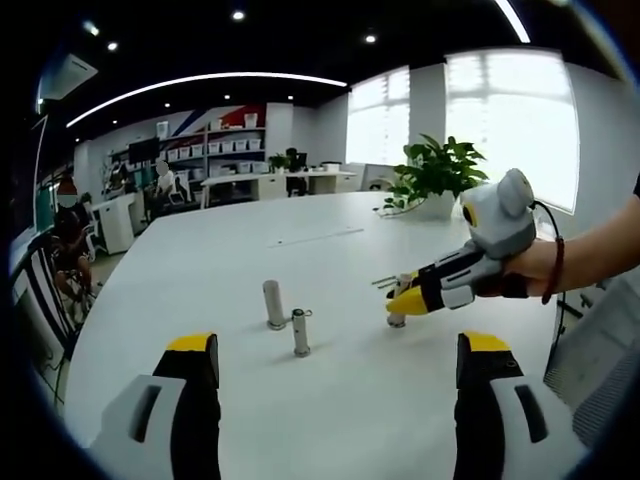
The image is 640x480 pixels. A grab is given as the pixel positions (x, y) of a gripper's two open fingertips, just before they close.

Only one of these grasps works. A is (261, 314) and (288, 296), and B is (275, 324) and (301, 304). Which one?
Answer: A

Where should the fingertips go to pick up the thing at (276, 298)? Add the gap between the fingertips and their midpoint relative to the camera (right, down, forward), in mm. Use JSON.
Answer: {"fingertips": [[257, 307], [290, 303]], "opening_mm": 41, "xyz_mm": [-73, 76, 247]}

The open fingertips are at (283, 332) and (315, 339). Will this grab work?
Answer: Yes

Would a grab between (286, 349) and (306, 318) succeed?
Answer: Yes

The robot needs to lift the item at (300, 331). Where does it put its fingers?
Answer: [[292, 344], [307, 324]]

